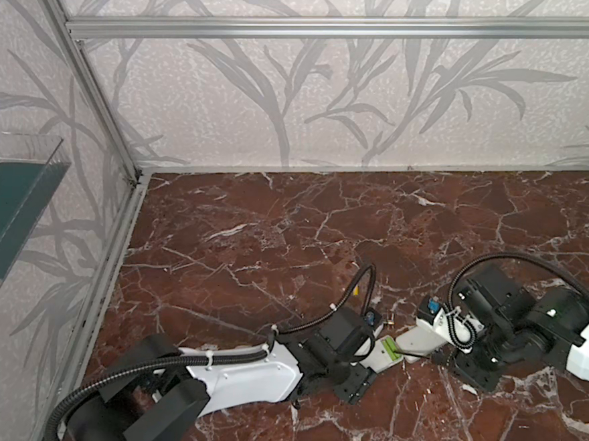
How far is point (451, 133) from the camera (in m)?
1.216
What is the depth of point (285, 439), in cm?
83.8
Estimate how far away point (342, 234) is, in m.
1.125
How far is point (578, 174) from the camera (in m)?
1.263
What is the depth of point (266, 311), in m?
1.001
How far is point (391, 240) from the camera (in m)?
1.112
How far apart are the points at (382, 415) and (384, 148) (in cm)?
65.0
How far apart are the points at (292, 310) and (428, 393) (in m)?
0.307
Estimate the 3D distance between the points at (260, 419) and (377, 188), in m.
0.598
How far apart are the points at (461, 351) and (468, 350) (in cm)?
1.2
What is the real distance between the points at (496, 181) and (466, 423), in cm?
61.1
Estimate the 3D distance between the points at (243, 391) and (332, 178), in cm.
73.8
